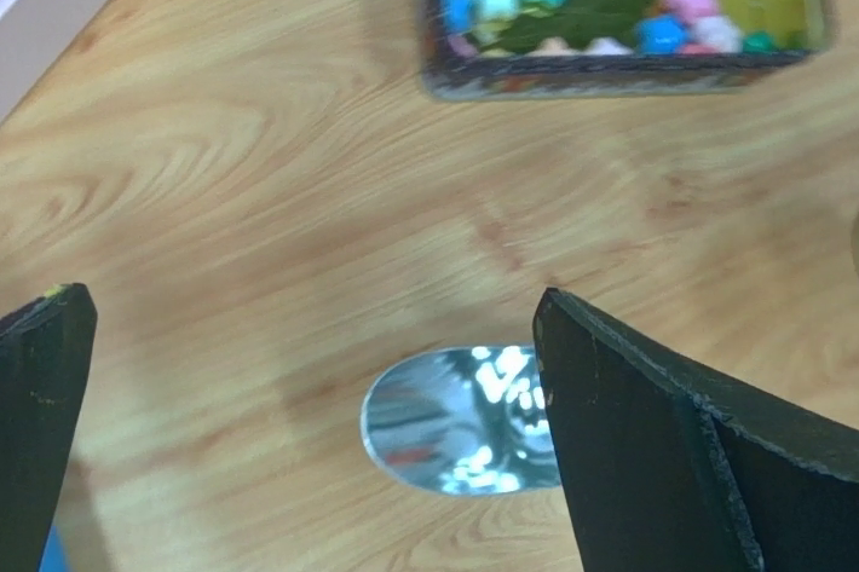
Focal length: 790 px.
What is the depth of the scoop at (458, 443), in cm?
33.1
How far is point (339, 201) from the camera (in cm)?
36.1
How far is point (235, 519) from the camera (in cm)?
33.5
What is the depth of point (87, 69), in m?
0.36
